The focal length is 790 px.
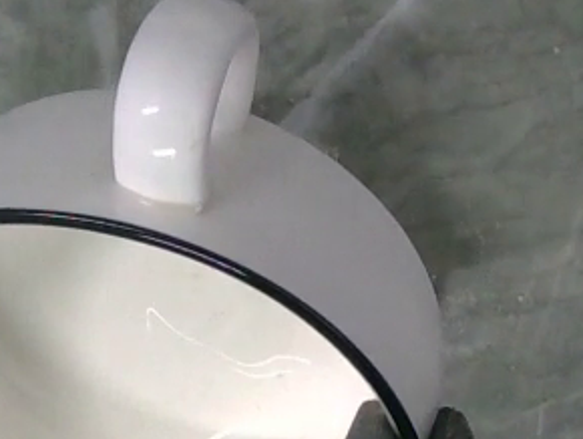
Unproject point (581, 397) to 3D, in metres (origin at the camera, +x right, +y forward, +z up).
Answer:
(0.071, 0.182, -0.043)

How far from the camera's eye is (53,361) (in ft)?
0.57

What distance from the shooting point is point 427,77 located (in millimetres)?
162

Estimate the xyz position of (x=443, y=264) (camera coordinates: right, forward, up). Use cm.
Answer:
(3.5, 17.7, -1.0)

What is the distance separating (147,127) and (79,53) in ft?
0.25

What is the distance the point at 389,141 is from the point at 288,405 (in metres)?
0.06

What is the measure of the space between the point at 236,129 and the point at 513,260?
0.254ft

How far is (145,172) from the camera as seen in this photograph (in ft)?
0.36

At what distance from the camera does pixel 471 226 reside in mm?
172

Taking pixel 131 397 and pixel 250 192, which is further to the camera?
pixel 131 397

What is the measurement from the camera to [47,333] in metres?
0.17

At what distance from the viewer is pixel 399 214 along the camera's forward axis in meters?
0.17

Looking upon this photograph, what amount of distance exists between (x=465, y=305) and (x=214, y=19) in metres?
0.10

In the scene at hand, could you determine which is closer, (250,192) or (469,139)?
(250,192)

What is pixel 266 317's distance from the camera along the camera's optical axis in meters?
0.17

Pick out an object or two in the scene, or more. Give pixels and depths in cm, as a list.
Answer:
- looped side handle (153,133): 10.7 cm

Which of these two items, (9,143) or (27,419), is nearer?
(9,143)

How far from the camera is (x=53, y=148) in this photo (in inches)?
4.80
